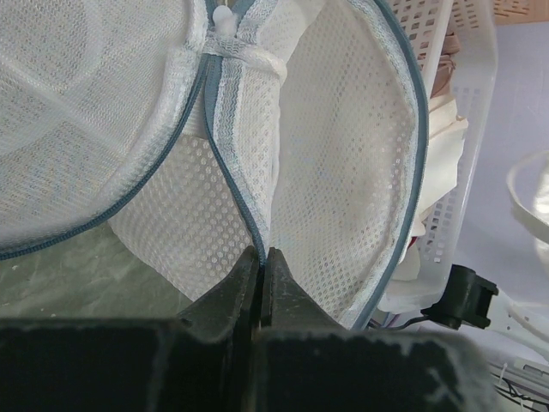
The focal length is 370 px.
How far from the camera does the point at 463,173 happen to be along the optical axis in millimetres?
498

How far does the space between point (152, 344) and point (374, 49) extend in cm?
18.4

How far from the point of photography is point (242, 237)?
0.153 m

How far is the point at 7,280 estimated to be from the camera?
0.181 meters

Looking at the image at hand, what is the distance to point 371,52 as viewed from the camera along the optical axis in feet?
0.602

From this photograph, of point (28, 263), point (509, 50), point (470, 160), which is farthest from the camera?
point (509, 50)

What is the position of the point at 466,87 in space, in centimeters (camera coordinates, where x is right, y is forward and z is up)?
(26.8, 51.0, 16.6)

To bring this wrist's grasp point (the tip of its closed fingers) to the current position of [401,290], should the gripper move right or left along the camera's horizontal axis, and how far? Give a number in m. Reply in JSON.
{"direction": "right", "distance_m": 0.176}

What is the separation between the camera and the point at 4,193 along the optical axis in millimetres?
162

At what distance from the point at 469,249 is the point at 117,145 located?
0.803 m

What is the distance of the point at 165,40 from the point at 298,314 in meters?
0.119

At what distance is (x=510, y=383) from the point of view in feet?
2.380

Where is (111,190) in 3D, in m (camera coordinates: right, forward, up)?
(-0.069, 0.159, 0.007)

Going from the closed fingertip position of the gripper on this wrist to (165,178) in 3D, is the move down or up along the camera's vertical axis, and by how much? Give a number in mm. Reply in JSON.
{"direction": "up", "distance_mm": 30}

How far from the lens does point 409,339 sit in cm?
3.3

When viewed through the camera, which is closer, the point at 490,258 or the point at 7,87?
the point at 7,87

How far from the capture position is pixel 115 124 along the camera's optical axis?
152 millimetres

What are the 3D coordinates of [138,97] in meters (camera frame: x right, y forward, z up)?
(-0.055, 0.150, 0.044)

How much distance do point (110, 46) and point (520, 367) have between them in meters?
0.897

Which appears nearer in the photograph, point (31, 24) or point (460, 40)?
point (31, 24)

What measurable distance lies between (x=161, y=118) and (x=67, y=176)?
5.4 centimetres

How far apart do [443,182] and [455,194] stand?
0.107 meters

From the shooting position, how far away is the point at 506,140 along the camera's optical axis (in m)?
0.710

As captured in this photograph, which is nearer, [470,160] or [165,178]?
[165,178]

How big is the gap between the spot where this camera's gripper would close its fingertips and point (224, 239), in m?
0.020

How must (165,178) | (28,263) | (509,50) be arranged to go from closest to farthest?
(165,178)
(28,263)
(509,50)

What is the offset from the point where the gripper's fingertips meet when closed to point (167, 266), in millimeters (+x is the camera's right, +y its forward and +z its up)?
(-48, 29, -11)
